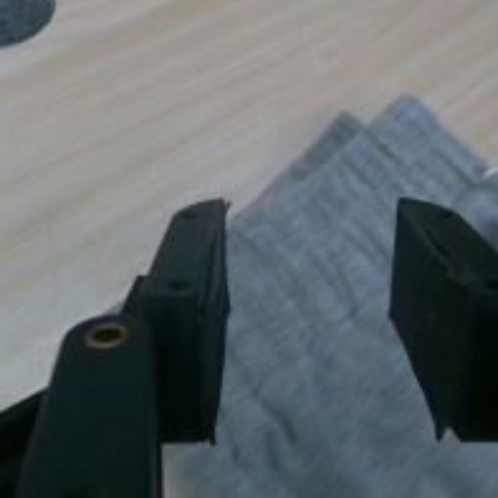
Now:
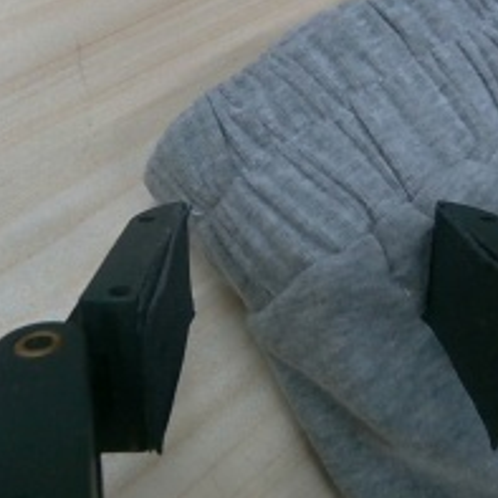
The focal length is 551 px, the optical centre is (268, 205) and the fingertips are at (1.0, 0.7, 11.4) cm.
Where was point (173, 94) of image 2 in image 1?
[131, 251]
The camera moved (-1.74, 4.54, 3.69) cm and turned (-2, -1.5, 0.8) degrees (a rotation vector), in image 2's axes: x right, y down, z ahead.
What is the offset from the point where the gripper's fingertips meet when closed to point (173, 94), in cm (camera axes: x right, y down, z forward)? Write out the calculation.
Match in image 1: (131, 251)
Lens distortion: small
Corrected for the turn = (131, 251) rotated by (2, 1.5, -0.8) degrees = (147, 233)
Disparity in y = 233 − 94 = 139 px
Pixels from centre = 233 − 205 = 28 px
Depth = (focal length × move down − pixels from centre × move ahead) ÷ disparity = (551 × 4.54 − 28 × 3.69) ÷ 139 = (2501.54 − 103.32) ÷ 139 = 2398.22 ÷ 139 = 17.3 cm
Right of the camera = (x − centre x) × depth ÷ focal length = (173 − 268) × 17.3 ÷ 551 = -3.0 cm
Down from the camera = (y − centre y) × depth ÷ focal length = (94 − 205) × 17.3 ÷ 551 = -3.5 cm
Offset = (right, down, depth) − fingertips = (-3.0, -3.5, 17.3) − (1.0, 0.7, 11.4) = (-4.0, -4.2, 5.9) cm
Would the fingertips close on that exact spot? no
